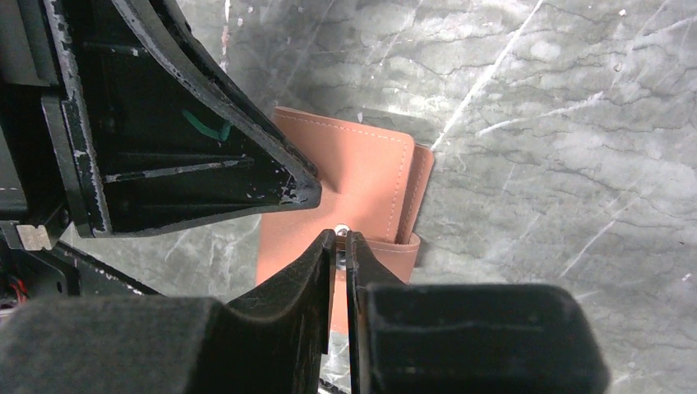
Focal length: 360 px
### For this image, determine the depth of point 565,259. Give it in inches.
6.0

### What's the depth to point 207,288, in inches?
9.5

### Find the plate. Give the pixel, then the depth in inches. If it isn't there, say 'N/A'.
N/A

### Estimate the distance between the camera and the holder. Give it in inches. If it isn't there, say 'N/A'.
6.2

